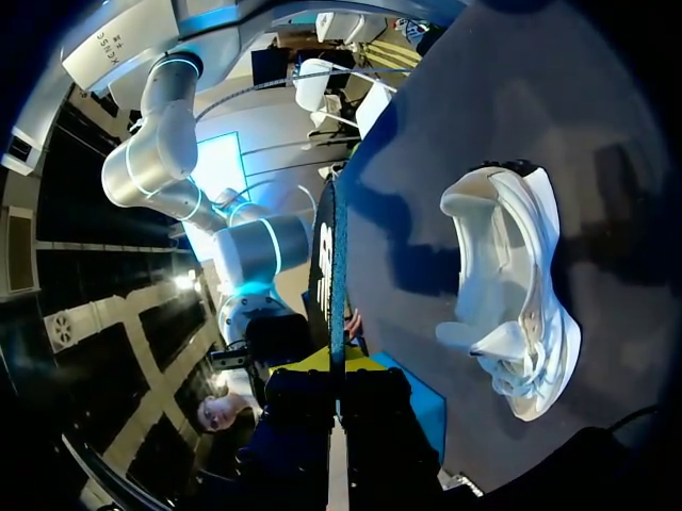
(1) In terms of distance from the camera, does point (291, 168) exceed the white shoe at (512, 287)?
Solution: Yes.
(2) Say whether point (241, 289) is located less than 0.1 meters from the camera that shot this.
Solution: No.
(3) Who is nearer to the camera, point (496, 171) or point (292, 169)? Reply in plain English.
Solution: Going with point (496, 171).
(4) If I drew a straight line from point (425, 186) to the white shoe at (512, 287), how long would it be? No need to be exact. Reply in plain English.
Solution: ~0.22 meters
